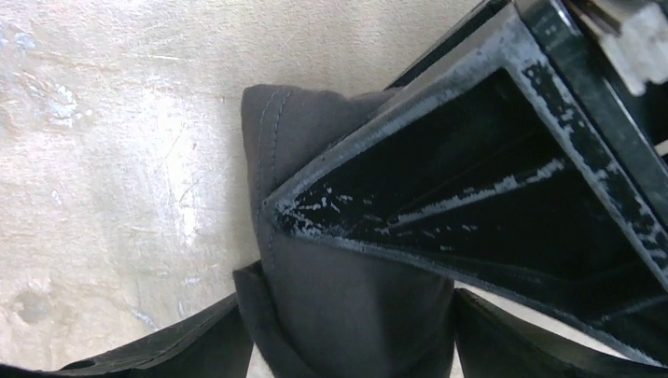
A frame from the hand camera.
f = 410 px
In this photo, does the table at x=87, y=153 lie less than 7 centimetres from the point the shot was taken from? Answer yes or no. Answer: no
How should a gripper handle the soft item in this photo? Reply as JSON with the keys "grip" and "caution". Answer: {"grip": "pinch a fold of the fabric gently but firmly", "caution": "lift slowly so it does not slip or snag"}
What depth would a depth sensor at the camera report for the point at x=408, y=178? Round it. Don't use digits. Answer: nine centimetres
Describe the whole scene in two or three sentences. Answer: A dark grey piece of fabric with a stitched seam lies bunched up on a pale, worn surface. A scuffed black gripper part reaches in from the right and overlaps the cloth. More dark shapes show along the bottom edge of the view.
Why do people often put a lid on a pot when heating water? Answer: The lid keeps heat in, so the water boils sooner.
Can you tell me which is farther away, the point at x=608, y=103 or the point at x=394, y=374? Answer: the point at x=394, y=374
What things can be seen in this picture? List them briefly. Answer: Dark grey fabric, black gripper parts, pale worn surface
